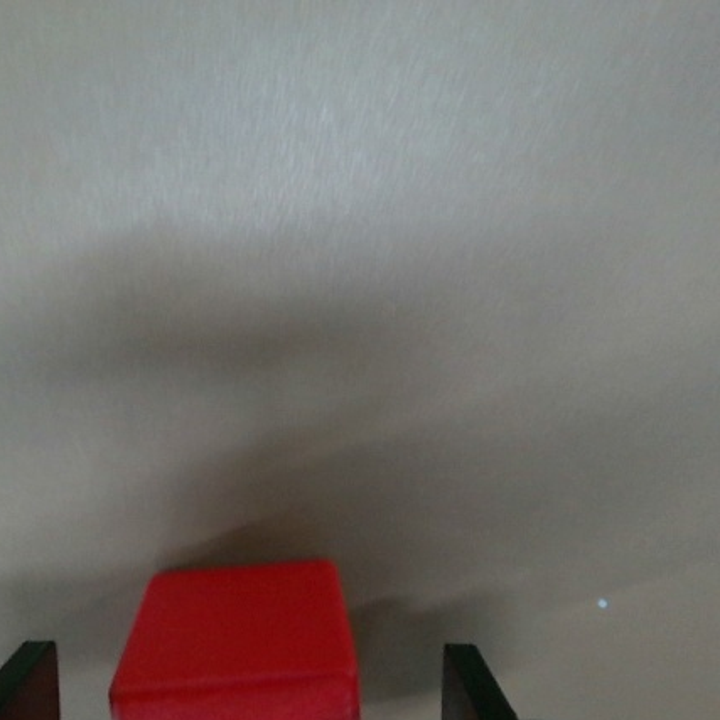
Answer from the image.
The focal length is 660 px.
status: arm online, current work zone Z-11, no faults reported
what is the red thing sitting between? the two dark gripper fingers
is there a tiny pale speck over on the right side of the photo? yes, there's a tiny pale speck toward the lower right.
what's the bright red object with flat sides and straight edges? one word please block
How far are the fingers' ends from the red block at (235, 683)? No need to be exact. 4 cm.
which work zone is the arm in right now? the arm is in work zone Z-11.
